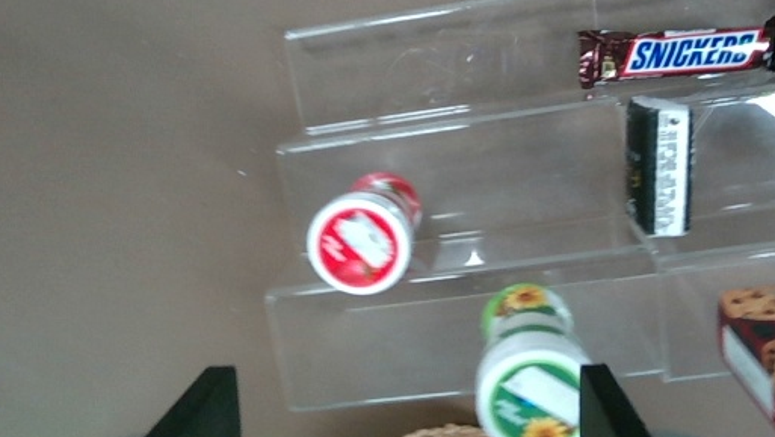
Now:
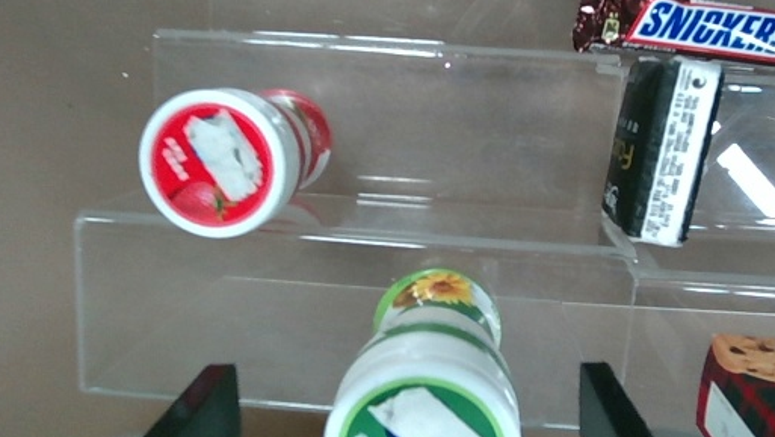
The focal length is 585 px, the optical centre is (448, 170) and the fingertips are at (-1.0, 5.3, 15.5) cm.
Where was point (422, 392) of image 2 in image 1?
[532, 368]
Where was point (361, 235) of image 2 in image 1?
[459, 270]
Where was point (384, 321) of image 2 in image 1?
[492, 327]
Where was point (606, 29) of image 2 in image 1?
[604, 69]
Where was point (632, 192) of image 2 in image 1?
[643, 203]
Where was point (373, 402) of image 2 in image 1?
[503, 380]
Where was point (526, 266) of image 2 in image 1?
[579, 270]
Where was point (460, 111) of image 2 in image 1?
[506, 160]
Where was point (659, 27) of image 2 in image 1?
[645, 61]
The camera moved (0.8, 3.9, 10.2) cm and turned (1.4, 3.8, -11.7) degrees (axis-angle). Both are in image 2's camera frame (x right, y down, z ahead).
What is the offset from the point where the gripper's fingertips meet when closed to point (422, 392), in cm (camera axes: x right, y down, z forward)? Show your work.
Match in image 1: (532, 368)
Lens distortion: small, but the parallax is too slight for a reliable depth
Depth ≈ 15.4 cm
Right of the camera = (x - centre x) * depth / focal length = (422 - 448) * 15.4 / 585 = -0.7 cm
Down from the camera = (y - centre y) * depth / focal length = (392 - 170) * 15.4 / 585 = 5.8 cm
Offset = (right, down, depth) - fingertips = (-0.7, 5.8, 15.4) - (-1.0, 5.3, 15.5) = (0.3, 0.5, -0.1) cm
Between the fingers? yes
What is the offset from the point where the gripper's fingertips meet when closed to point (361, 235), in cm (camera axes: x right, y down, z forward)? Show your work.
Match in image 1: (459, 270)
Lens distortion: small
With the camera's turn undone = (459, 270) rotated by (-1.4, -3.8, 11.7) degrees = (398, 281)
Disparity in y = 281 - 235 = 46 px
Pixels from centre = 281 - 170 = 111 px
Depth = (focal length * move down - pixels from centre * move ahead) / disparity = (585 * 3.9 - 111 * 10.2) / 46 = (2281.5 - 1132.2) / 46 = 1149.3 / 46 = 25.0 cm
Right of the camera = (x - centre x) * depth / focal length = (361 - 448) * 25.0 / 585 = -3.7 cm
Down from the camera = (y - centre y) * depth / focal length = (235 - 170) * 25.0 / 585 = 2.8 cm
Offset = (right, down, depth) - fingertips = (-3.7, 2.8, 25.0) - (-1.0, 5.3, 15.5) = (-2.7, -2.5, 9.5) cm
Between the fingers? no
